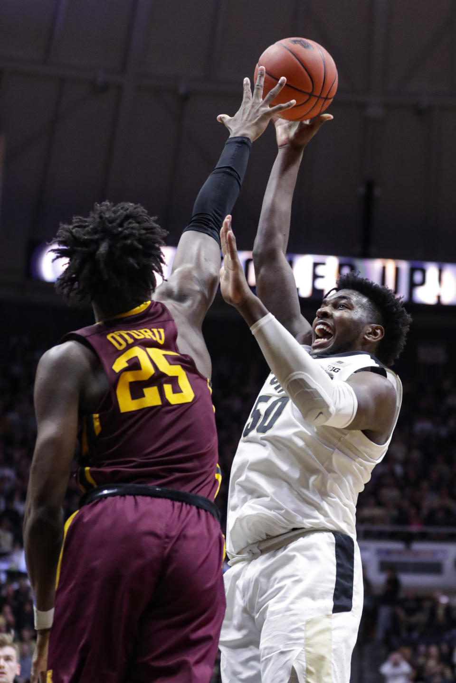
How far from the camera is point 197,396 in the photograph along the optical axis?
8.34ft

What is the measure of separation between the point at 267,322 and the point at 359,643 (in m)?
9.52

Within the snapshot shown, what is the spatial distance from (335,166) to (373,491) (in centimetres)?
620

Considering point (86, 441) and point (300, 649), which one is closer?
point (86, 441)

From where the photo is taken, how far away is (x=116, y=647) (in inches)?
86.5

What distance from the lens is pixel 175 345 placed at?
2.60 meters

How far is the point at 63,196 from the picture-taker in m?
16.5

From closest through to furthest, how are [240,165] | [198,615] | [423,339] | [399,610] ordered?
[198,615]
[240,165]
[399,610]
[423,339]

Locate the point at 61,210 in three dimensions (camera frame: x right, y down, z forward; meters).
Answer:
(-3.35, -2.64, 16.67)

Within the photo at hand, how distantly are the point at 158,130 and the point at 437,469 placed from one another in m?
8.31

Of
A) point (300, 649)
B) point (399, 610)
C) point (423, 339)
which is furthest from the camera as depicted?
point (423, 339)

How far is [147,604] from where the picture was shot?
2.26 m

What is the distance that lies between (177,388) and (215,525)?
0.43 metres

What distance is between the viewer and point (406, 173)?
15906 millimetres

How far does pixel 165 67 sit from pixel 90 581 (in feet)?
45.7

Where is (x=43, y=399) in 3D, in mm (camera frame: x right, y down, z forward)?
(-515, 162, 2303)

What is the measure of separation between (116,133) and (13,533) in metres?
7.64

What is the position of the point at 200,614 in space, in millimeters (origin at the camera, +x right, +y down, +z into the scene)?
(-77, 769, 2322)

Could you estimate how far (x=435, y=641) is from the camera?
1123 cm

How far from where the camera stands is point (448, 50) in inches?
578

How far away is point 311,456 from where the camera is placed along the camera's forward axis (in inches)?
126

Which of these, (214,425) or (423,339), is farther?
(423,339)

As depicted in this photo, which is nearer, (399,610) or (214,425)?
(214,425)
